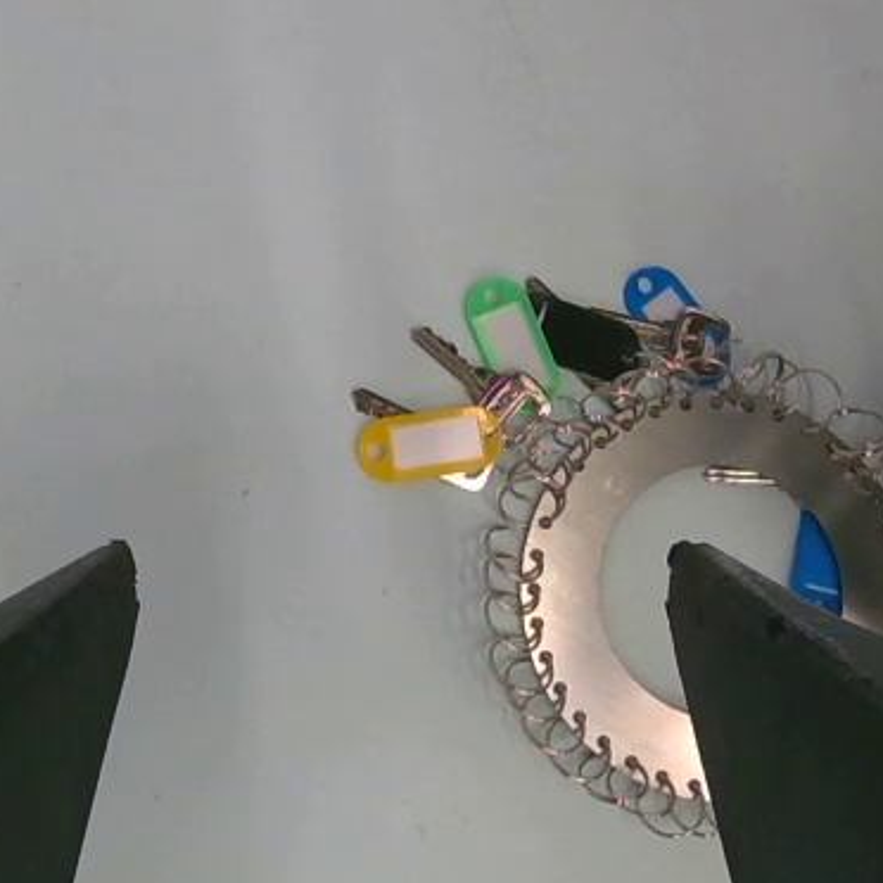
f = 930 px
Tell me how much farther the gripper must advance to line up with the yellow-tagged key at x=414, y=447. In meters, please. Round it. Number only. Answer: 0.12
